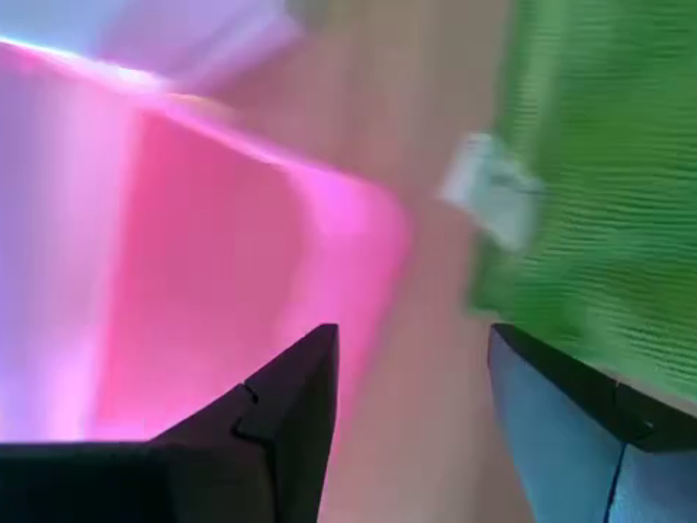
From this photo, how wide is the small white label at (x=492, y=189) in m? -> ~0.022 m
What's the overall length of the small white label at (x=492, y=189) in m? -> ~0.035 m
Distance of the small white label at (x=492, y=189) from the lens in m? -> ~0.155 m
